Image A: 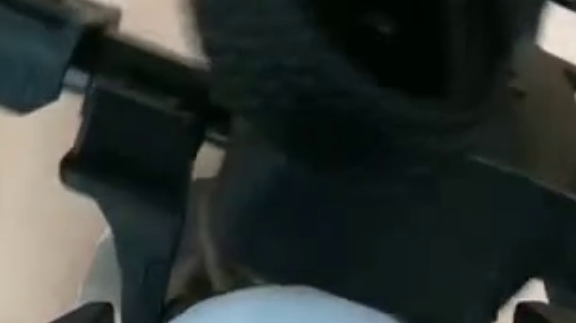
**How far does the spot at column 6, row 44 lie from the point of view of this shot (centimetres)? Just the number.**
11.5

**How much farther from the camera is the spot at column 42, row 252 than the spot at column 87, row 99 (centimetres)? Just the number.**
8.1

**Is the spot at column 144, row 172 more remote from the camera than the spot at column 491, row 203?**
Yes

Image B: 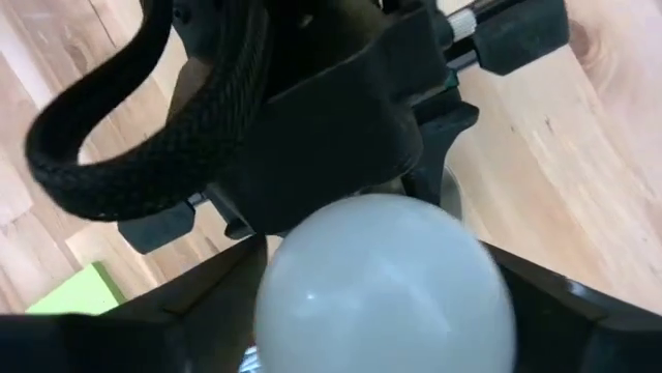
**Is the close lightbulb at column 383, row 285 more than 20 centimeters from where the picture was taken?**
No

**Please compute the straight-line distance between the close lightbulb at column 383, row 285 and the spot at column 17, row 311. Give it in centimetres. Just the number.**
33.1

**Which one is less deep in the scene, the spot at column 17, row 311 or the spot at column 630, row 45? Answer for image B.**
spot at column 630, row 45

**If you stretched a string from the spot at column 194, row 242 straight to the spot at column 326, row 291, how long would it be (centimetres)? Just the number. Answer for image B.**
18.6

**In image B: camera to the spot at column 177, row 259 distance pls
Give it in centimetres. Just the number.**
23.5

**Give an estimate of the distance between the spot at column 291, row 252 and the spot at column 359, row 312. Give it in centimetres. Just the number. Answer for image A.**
1.2

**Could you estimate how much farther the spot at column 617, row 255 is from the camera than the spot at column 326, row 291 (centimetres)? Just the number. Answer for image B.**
12.0

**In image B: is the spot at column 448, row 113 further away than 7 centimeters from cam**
Yes

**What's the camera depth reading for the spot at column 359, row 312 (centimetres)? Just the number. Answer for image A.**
8.3

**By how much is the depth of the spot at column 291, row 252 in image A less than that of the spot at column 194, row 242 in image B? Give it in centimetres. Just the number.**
14.7

